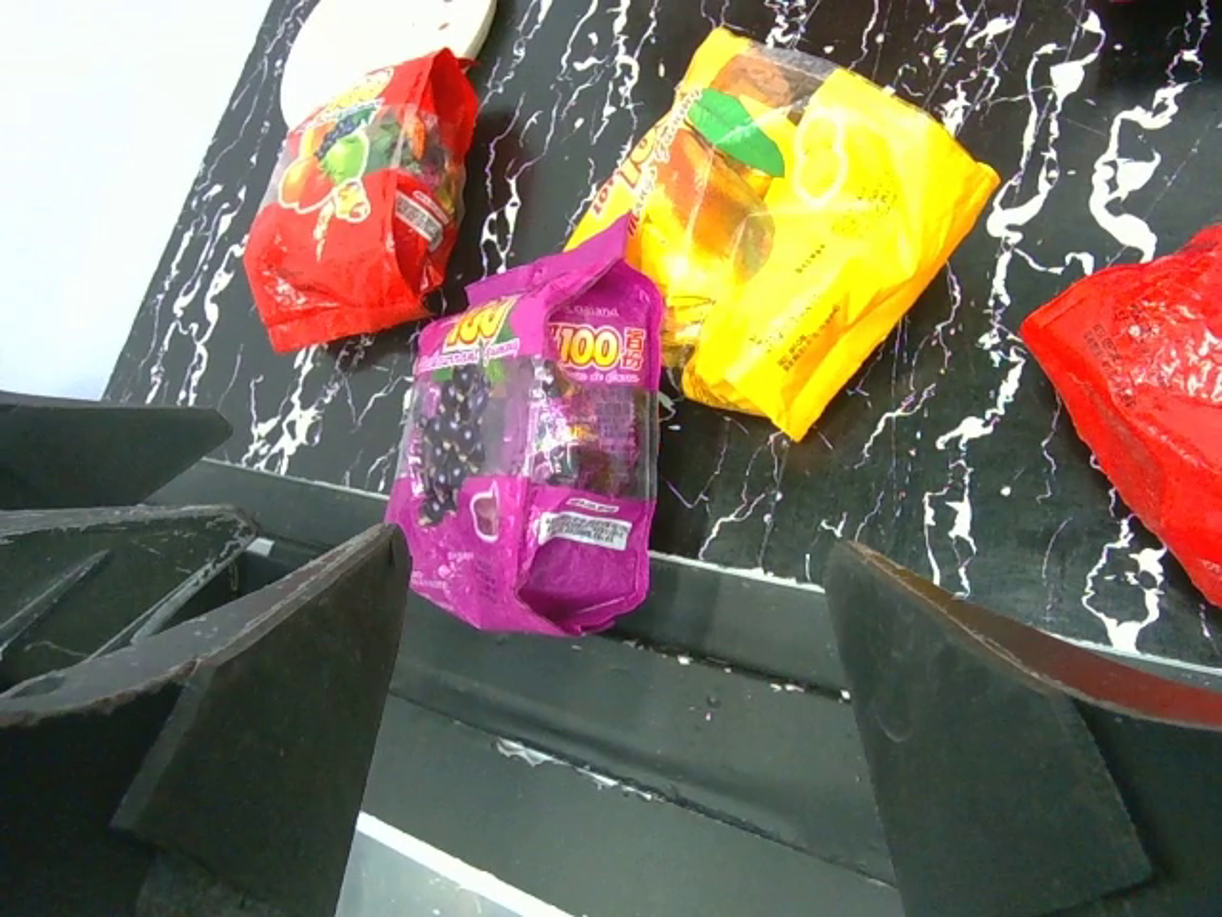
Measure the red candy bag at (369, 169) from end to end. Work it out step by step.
Actual span ≈ 17.9 cm
Endpoints: (324, 341), (397, 66)
Apparent span = sqrt((397 - 324)^2 + (341 - 66)^2) = 285 px
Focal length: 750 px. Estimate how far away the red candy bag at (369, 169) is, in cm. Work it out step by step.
Depth = focal length * actual span / apparent span = 750 * 17.9 / 285 = 47.1 cm
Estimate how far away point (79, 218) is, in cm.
64.0
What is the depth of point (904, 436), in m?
0.325
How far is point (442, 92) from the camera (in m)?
0.475
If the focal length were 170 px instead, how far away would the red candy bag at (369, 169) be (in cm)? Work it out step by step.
Depth = focal length * actual span / apparent span = 170 * 17.9 / 285 = 10.7 cm
